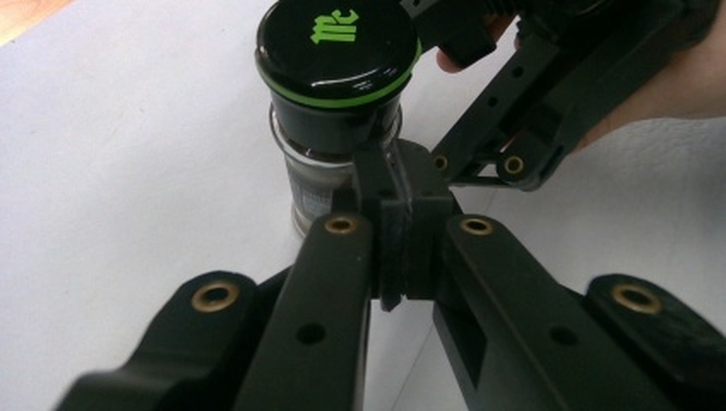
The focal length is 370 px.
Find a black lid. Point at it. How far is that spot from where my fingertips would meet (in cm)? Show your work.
Where the fingertips would meet: at (379, 189), depth ≈ 10.8 cm
Black lid: at (339, 47), depth ≈ 9.0 cm
Forward = object depth - fingertip depth = 9.0 - 10.8 = -1.8 cm
Right of the fingertips ≈ -1.0 cm
Down from the fingertips ≈ -3.4 cm
Straight-line distance = √(forward² + right² + down²) = √((-1.8)² + (-1.0)² + (-3.4)²) = 4.0 cm
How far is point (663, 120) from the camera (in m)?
0.23
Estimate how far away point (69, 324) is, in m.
0.16
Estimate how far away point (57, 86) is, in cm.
21.4
